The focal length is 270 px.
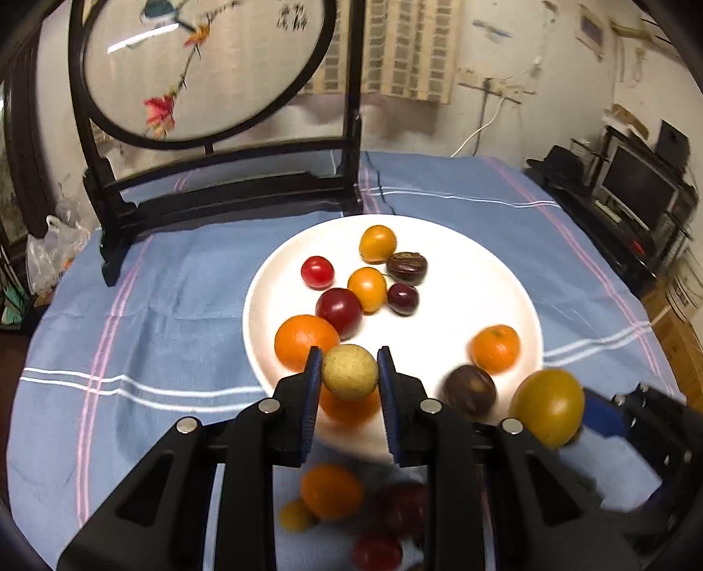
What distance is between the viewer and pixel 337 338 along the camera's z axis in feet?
0.594

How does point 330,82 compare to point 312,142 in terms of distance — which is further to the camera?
point 330,82

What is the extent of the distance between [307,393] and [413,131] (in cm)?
107.8

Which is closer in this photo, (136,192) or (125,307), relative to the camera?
(125,307)

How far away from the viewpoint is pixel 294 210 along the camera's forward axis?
0.359 m

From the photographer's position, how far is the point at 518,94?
2.588ft

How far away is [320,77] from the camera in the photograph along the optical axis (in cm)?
66.1

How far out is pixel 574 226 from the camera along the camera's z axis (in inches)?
14.90

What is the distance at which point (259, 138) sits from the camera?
0.846 m

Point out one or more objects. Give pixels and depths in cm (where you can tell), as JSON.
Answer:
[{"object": "television", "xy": [637, 188]}, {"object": "blue striped tablecloth", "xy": [184, 281], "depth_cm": 25.7}]

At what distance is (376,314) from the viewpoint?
0.788 ft

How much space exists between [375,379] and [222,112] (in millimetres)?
302

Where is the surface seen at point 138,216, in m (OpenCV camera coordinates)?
(-0.291, -0.095, 0.277)

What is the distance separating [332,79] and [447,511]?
95.1cm

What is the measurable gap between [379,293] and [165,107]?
0.305 meters

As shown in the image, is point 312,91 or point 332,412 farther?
point 312,91

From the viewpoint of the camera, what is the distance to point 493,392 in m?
0.164

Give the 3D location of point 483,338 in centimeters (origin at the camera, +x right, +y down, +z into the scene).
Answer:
(10.3, 4.1, 19.2)
